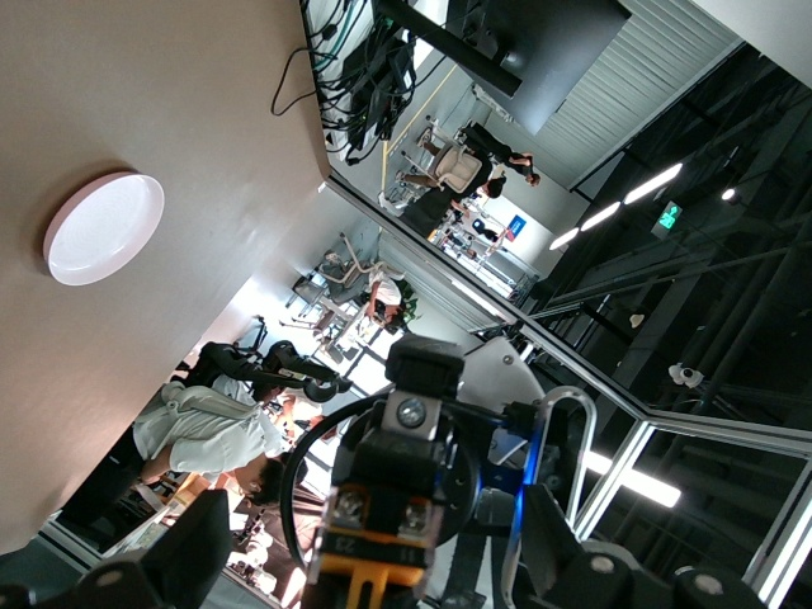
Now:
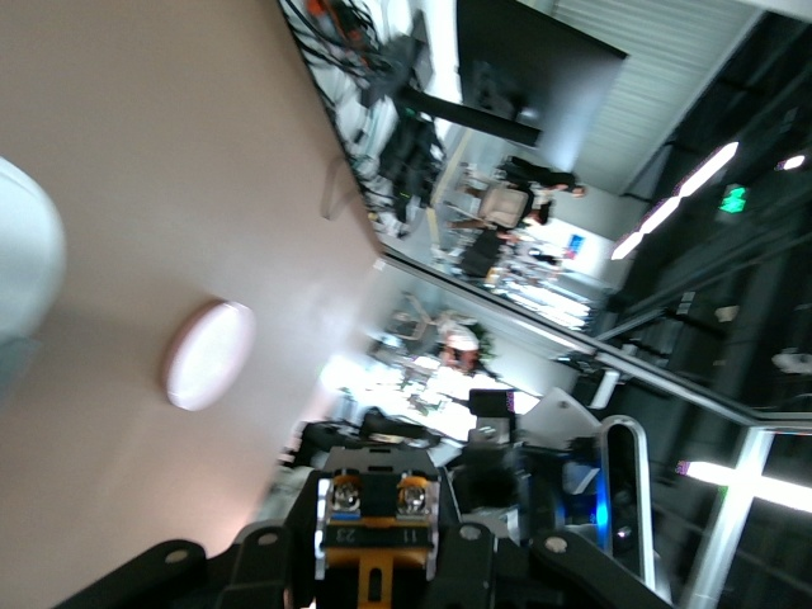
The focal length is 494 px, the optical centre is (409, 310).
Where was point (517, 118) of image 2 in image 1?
[500, 62]
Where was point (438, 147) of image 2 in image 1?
[410, 75]
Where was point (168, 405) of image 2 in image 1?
[43, 275]
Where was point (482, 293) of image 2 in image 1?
[425, 244]
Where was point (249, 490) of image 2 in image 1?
[131, 395]
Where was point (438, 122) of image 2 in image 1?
[416, 46]
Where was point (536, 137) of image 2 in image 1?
[515, 87]
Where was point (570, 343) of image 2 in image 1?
[499, 311]
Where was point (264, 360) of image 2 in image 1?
[172, 256]
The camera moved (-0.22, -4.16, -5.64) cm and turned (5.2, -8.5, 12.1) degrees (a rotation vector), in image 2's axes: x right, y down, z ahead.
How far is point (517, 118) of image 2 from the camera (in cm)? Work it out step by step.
Same point in image 1: (500, 62)
Lens distortion: small
Without the rotation = (500, 62) rotated by (-5.2, 8.5, -12.1) degrees = (523, 88)
Disparity in y = 88 - 118 = -30 px
Pixels from centre = 88 - 310 = -222 px
Depth = (focal length * move down - pixels from centre * move ahead) / disparity = (494 * (-4.16) - (-222) * (-5.64)) / (-30) = (-2055.04 - 1252.08) / (-30) = -3307.12 / (-30) = 110.2 cm
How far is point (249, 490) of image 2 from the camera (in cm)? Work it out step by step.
Same point in image 1: (131, 395)
Lens distortion: small
Without the rotation = (131, 395) rotated by (-5.2, 8.5, -12.1) degrees = (242, 482)
Disparity in y = 482 - 490 = -8 px, too small to triangulate
Estimated depth ~ 130.2 cm
